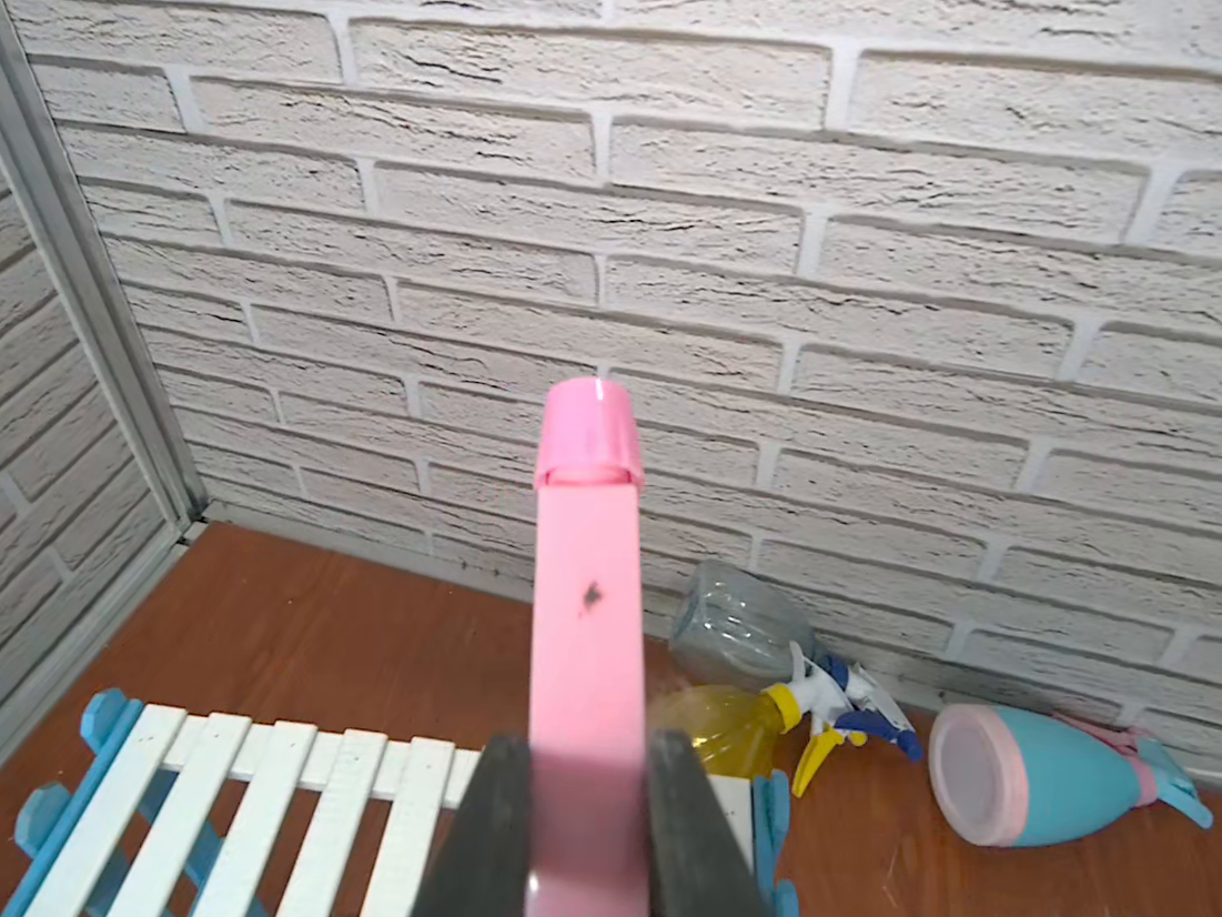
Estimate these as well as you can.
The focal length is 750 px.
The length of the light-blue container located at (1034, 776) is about 0.195 metres.
